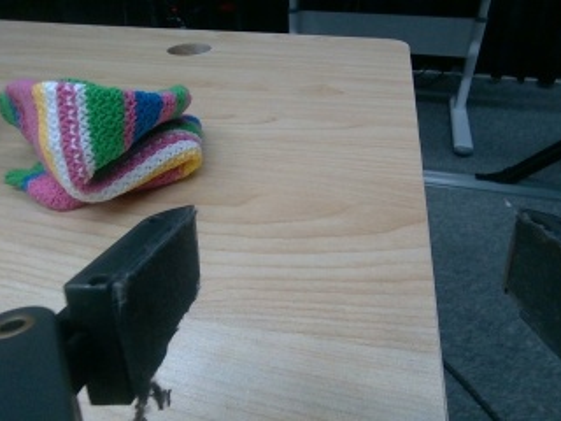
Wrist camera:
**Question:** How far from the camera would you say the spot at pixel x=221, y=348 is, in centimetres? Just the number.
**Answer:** 14.5

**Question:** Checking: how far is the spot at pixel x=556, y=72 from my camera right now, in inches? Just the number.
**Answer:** 69.9

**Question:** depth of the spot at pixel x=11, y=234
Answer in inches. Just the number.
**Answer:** 7.9

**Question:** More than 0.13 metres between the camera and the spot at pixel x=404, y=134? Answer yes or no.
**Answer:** yes

